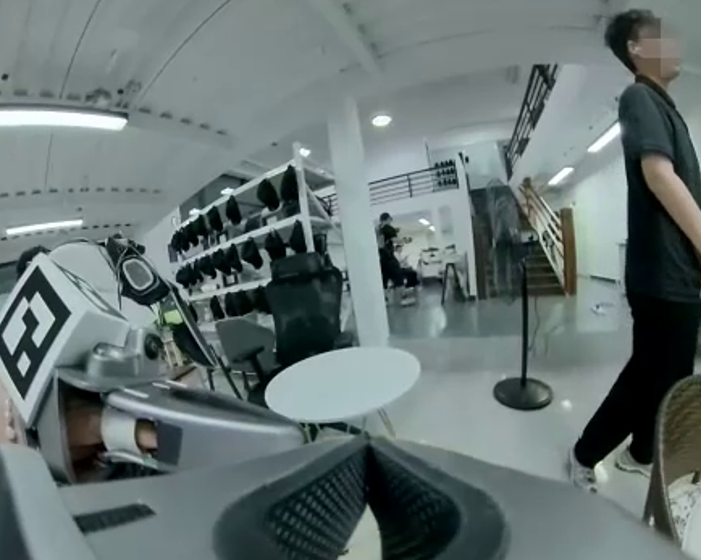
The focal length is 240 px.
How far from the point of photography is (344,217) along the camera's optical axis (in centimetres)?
206.7

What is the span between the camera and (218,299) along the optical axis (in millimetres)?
2224

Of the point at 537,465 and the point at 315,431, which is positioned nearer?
the point at 537,465

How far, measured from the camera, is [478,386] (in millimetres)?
1481

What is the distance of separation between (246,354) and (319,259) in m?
0.68

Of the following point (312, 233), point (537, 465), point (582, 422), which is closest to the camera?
point (537, 465)

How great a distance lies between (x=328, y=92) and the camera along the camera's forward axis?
2216 millimetres

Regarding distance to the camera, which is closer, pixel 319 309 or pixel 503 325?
pixel 319 309

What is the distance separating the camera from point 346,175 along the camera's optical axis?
204.5 centimetres

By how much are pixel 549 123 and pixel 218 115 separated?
166.44 inches

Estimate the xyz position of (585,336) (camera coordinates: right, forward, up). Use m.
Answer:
(1.791, 1.345, -0.382)

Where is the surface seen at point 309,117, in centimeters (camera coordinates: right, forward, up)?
(-48.3, 253.3, 183.4)

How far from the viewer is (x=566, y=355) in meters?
1.42

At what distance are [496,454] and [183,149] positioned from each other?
420.5 centimetres

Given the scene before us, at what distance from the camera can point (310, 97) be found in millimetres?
2287

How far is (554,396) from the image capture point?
3.710 feet

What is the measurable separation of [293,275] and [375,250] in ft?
2.83

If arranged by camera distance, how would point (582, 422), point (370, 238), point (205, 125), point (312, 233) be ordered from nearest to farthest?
point (582, 422), point (312, 233), point (370, 238), point (205, 125)

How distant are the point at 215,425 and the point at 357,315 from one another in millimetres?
2008

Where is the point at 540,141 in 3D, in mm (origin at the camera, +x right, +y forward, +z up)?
(2954, 3044, 2351)

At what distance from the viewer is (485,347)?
1.70 meters

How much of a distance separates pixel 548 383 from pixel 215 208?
305.1 cm

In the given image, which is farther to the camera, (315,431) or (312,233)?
(312,233)
